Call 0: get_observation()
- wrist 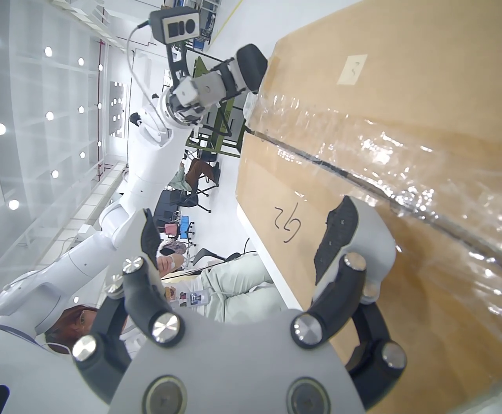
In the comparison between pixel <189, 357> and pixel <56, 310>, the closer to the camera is pixel <189, 357>.
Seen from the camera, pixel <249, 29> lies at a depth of 2435 millimeters.
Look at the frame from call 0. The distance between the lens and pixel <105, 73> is 5486 millimeters.
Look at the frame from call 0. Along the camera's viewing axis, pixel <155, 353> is 51 millimeters out.
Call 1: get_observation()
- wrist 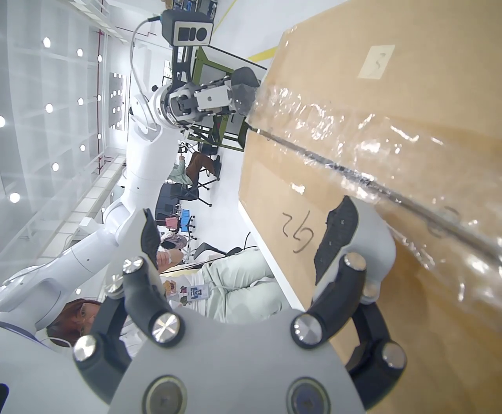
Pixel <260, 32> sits 2079 millimeters from the camera.
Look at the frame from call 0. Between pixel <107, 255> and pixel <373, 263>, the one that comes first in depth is pixel <373, 263>.
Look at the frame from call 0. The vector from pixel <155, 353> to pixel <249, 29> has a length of 3396 millimeters.
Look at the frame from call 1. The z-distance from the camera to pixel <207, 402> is 42 millimeters.
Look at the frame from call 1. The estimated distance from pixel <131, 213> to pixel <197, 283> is 660 millimeters.
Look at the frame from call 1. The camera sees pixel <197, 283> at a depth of 957 millimeters.
